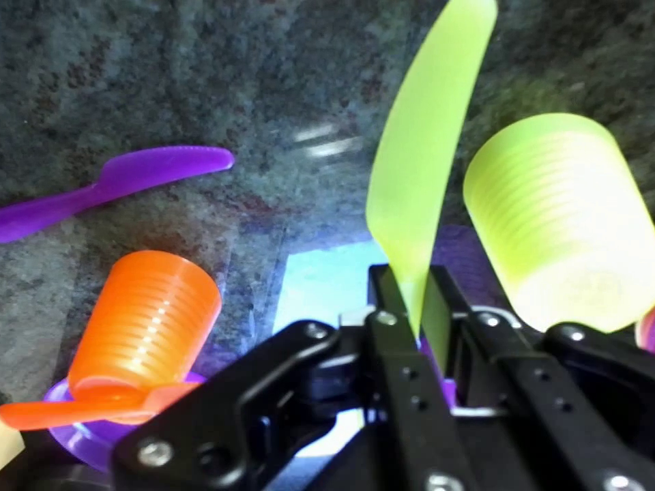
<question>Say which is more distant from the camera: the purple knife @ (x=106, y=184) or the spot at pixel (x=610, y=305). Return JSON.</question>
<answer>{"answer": "purple knife @ (x=106, y=184)"}</answer>
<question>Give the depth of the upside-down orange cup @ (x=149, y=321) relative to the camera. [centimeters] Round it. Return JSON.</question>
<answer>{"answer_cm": 28}</answer>
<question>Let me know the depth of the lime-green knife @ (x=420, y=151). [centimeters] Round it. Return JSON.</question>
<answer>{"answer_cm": 14}</answer>
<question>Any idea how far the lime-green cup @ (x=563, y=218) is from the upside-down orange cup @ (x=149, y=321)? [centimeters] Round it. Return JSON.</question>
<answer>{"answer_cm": 22}</answer>
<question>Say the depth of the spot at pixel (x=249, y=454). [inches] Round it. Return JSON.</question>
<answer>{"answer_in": 3}</answer>
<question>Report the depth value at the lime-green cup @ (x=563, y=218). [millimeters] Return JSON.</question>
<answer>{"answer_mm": 195}</answer>
